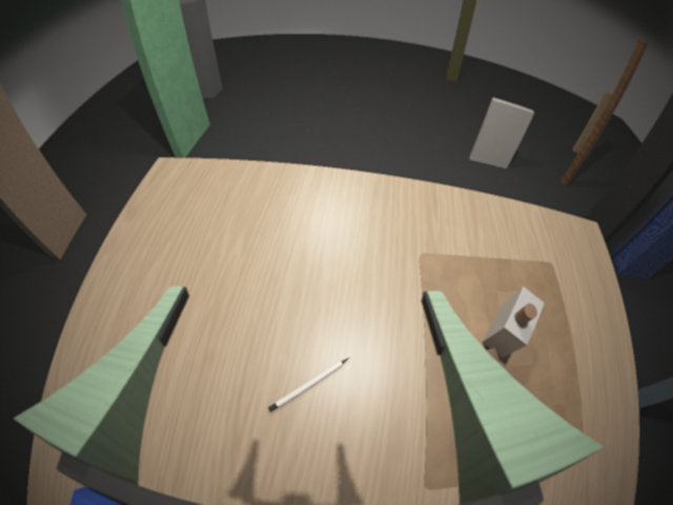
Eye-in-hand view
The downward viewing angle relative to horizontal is 57°.
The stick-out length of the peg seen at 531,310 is 2.8 centimeters.
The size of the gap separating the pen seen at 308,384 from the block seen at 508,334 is 20.9 centimeters.
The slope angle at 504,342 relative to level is 90°.
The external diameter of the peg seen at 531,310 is 2.3 centimeters.
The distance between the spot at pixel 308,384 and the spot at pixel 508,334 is 28.5 centimeters.
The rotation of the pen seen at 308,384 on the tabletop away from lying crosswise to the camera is 36°.
